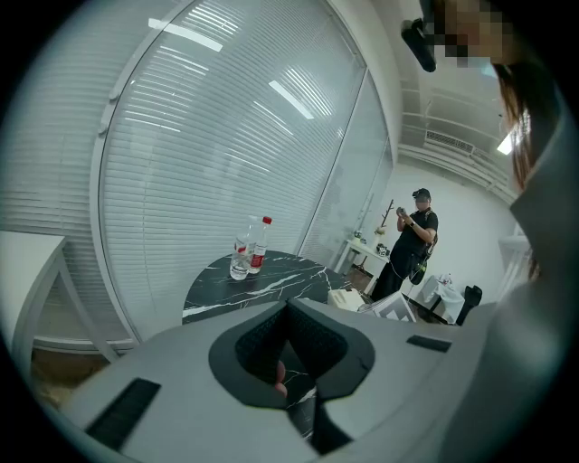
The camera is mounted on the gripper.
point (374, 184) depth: 166.3 cm.
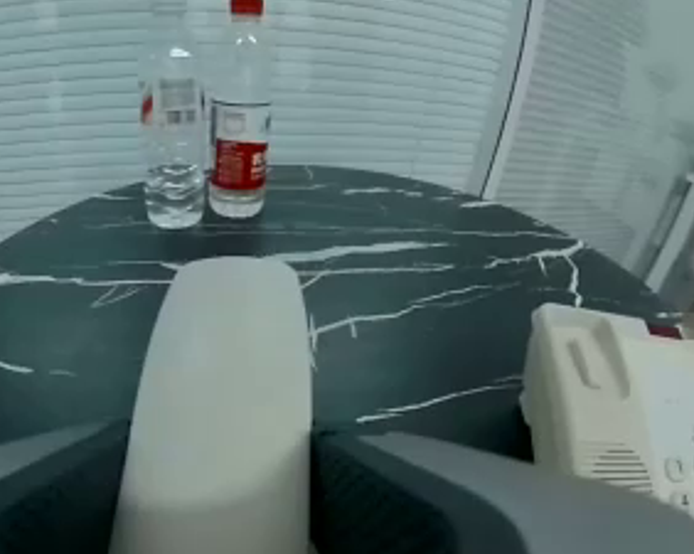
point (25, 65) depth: 32.4 cm.
